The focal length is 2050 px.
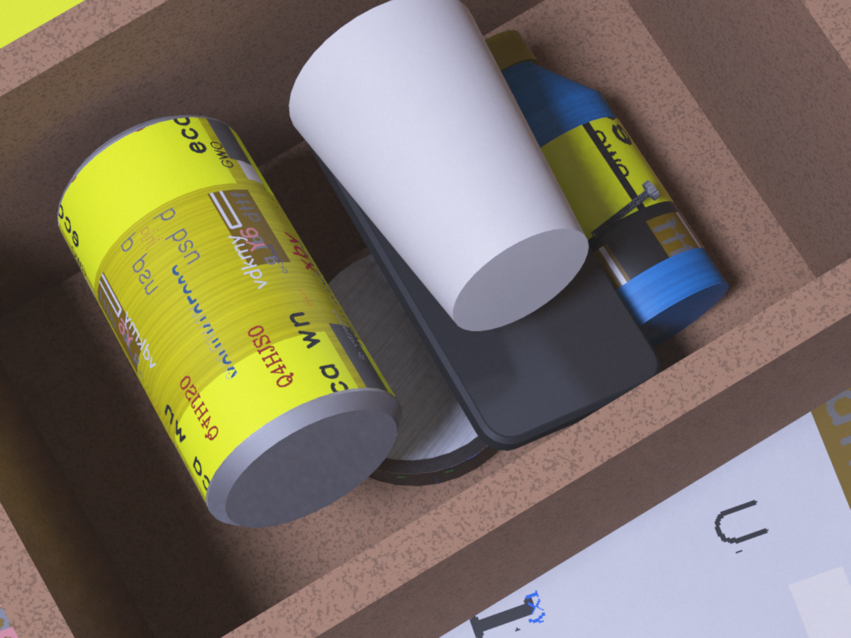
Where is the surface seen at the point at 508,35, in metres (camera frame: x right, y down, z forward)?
(0.030, -0.103, 0.739)

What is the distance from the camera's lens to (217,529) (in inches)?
29.18

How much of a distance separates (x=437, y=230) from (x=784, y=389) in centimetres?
12.4

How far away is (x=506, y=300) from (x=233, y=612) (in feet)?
0.58

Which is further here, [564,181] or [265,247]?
[564,181]

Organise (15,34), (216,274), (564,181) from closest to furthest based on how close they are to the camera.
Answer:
(216,274), (564,181), (15,34)

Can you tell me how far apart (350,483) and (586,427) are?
98mm

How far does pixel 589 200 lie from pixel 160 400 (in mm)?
174

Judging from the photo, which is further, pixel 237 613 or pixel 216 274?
pixel 237 613

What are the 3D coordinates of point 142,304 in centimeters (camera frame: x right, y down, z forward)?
(-8.6, -0.4, 62.3)

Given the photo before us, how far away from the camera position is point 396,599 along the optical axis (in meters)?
0.58

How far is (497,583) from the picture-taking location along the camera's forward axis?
68.2 centimetres

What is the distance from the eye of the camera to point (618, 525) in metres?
0.73

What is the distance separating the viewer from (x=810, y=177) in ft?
2.26

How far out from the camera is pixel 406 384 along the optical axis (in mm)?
714

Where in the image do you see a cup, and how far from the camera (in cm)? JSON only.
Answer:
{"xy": [441, 159], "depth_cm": 61.8}

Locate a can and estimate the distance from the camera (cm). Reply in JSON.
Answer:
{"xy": [227, 322], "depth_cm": 60.8}

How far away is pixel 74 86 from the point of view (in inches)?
24.76

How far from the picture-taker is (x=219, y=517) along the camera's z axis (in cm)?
62.0
